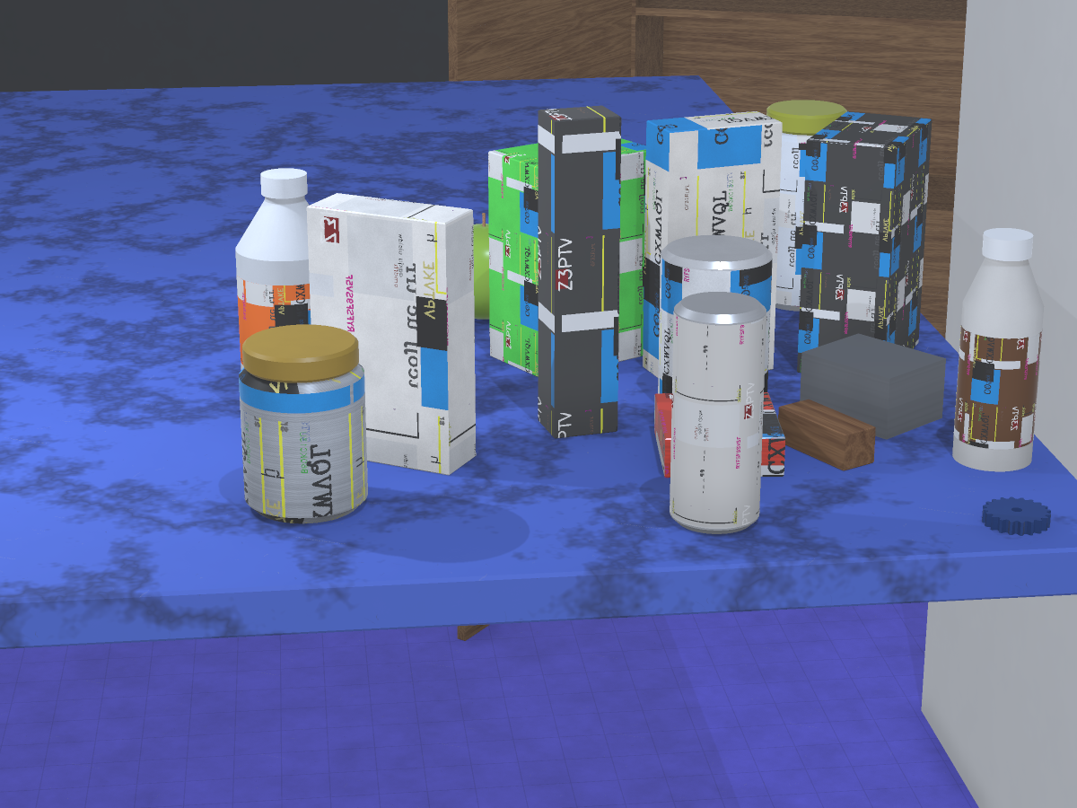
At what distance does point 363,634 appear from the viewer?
3.112 metres

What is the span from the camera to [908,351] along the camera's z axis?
1.462 m

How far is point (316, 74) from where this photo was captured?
422.6 centimetres

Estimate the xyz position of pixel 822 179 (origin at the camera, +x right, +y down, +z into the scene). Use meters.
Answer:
(0.194, -0.154, 1.498)

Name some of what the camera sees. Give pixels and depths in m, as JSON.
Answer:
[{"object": "gear", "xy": [1016, 516], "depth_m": 1.281}]

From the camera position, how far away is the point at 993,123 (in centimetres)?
249.7

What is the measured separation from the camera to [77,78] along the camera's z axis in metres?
4.354

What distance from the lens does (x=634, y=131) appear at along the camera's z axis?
227.9 cm

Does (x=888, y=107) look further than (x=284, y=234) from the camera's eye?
Yes

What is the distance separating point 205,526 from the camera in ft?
4.231

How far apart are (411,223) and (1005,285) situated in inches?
14.33

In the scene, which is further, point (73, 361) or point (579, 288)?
point (73, 361)

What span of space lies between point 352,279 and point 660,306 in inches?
8.90

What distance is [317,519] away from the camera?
4.232 ft

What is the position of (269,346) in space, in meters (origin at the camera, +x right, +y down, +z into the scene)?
(-0.157, -0.034, 1.279)

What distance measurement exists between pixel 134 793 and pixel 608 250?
59.80 inches

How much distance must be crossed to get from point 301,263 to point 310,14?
2.866 metres
